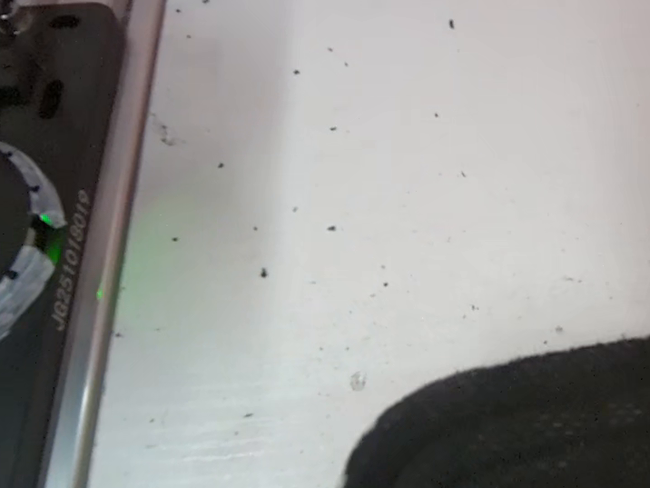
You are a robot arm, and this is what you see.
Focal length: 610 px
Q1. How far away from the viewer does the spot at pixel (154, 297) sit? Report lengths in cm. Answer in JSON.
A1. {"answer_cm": 20.7}

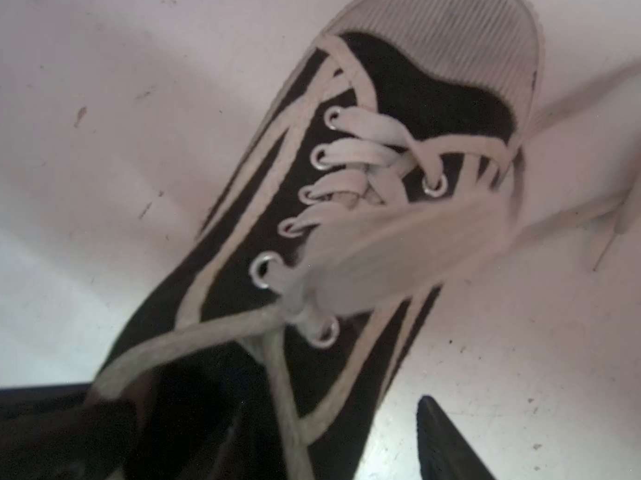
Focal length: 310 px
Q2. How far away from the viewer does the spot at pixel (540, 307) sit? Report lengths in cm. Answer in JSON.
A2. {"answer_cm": 14.2}

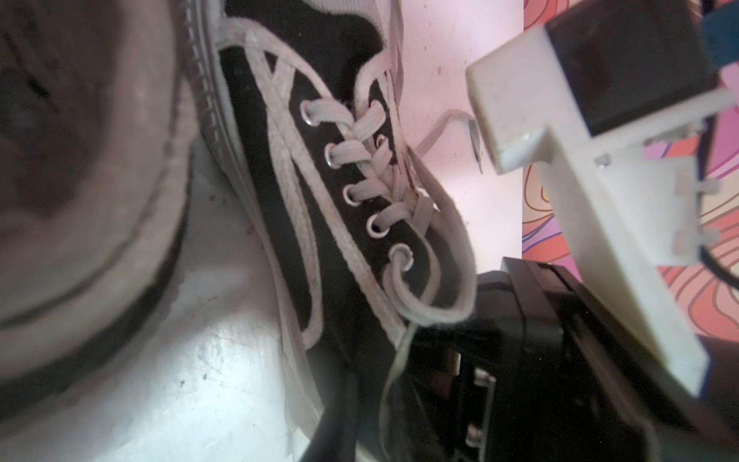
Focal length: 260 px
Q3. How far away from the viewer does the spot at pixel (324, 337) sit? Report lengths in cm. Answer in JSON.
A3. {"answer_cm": 9.4}

